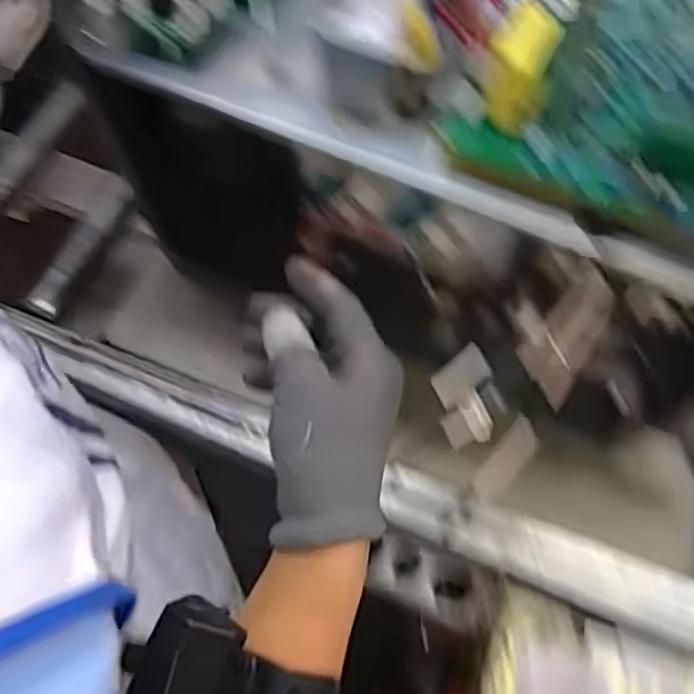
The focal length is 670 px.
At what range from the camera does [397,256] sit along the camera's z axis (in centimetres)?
63.5

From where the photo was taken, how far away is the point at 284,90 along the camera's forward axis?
1.428 feet

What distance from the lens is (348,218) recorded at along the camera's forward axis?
0.605m

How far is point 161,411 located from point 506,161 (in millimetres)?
436

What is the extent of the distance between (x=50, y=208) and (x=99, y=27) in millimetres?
713

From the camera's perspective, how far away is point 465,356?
478 millimetres

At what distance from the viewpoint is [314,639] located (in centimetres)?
30.3

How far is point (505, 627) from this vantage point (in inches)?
22.11

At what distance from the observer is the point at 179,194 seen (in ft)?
2.286

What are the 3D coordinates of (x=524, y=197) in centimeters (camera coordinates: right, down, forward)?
(10.5, -8.9, 38.6)

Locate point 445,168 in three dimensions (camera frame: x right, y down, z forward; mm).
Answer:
(61, -110, 400)

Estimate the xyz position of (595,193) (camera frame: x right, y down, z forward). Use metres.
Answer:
(0.143, -0.089, 0.374)

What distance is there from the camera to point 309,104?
16.85 inches

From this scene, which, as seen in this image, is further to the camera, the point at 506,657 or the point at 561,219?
the point at 506,657

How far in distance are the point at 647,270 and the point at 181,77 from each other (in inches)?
12.55

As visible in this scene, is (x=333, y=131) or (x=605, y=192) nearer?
(x=605, y=192)

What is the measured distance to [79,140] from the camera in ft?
3.406

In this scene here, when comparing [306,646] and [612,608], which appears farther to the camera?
[612,608]

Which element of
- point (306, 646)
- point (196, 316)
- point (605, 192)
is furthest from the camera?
point (196, 316)

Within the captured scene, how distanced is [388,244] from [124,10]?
0.962 feet

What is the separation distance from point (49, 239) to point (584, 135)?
39.51 inches

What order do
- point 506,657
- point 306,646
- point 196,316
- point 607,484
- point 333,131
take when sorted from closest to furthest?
1. point 306,646
2. point 333,131
3. point 506,657
4. point 607,484
5. point 196,316

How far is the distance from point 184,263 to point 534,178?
0.426 metres
